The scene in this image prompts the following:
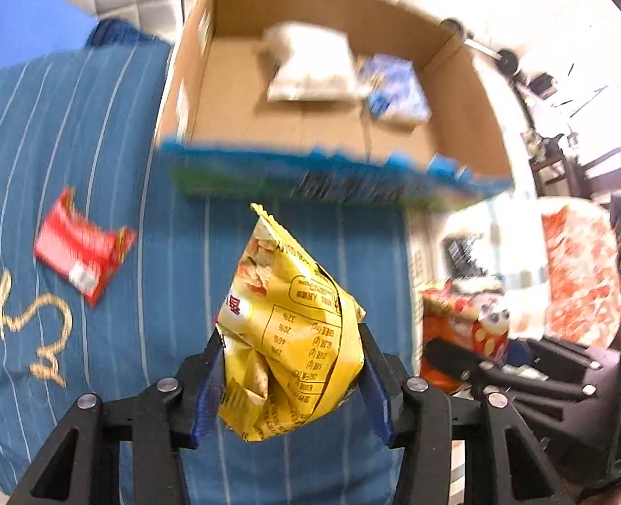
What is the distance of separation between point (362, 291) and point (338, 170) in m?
0.132

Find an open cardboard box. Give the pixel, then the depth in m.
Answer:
[233,116], 0.278 m

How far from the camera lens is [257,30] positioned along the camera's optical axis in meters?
0.292

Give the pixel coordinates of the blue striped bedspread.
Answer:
[34, 125]

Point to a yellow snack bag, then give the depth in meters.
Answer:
[288, 339], 0.092 meters

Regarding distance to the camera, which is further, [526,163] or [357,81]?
[526,163]

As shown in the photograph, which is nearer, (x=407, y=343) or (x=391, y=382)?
(x=391, y=382)

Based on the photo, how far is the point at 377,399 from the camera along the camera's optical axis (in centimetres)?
7.8

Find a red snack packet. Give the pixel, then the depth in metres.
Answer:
(80, 251), 0.204 metres

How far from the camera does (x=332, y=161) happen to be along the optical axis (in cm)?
20.4

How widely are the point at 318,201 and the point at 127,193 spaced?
19.8 cm

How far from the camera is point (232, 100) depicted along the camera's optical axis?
280 millimetres

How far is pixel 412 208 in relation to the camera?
1.050ft

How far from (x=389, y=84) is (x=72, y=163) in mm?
382

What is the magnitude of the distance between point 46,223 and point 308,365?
0.285 meters

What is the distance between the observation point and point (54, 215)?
0.195 metres

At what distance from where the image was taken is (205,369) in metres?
0.082

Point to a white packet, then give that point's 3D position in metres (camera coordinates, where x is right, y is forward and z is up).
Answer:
(312, 63), at (0.005, 0.264, 0.208)

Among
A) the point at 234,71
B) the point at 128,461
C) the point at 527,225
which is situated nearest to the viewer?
the point at 128,461

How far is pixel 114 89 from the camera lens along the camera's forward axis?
0.798 ft

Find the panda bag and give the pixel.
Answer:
(465, 325)

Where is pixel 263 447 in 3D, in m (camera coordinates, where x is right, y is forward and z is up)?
(-0.044, 0.239, -0.199)

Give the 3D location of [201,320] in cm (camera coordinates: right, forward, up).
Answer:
(-10.0, 24.5, -6.3)
